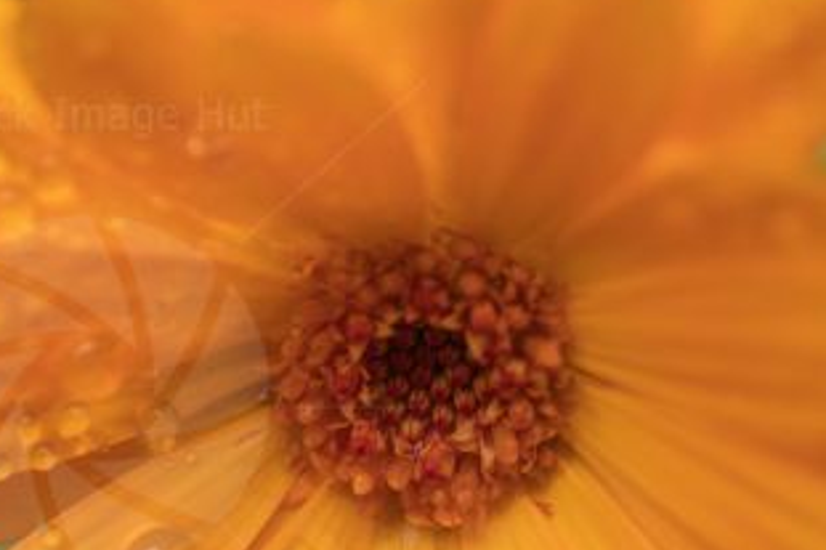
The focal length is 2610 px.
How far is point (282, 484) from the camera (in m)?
0.136
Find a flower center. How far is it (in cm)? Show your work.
Location: (426, 375)
Opposite edges: (285, 338), (567, 413)
Size in pixels = √((567 - 285)² + (413 - 338)²) = 292 px
Real size ≈ 1.5 cm
Depth = focal length × real size / size in pixels = 2610 × 1.5 / 292 = 13.4 cm
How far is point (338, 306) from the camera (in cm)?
13.3
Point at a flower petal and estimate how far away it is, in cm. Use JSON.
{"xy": [3, 389], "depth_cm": 12.4}
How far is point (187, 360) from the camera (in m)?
0.131
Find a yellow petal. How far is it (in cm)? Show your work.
Location: (219, 110)
Opposite edges: (22, 25), (420, 205)
Size in pixels = √((420 - 22)² + (205 - 25)²) = 437 px
Real size ≈ 1.9 cm
Depth = focal length × real size / size in pixels = 2610 × 1.9 / 437 = 11.3 cm
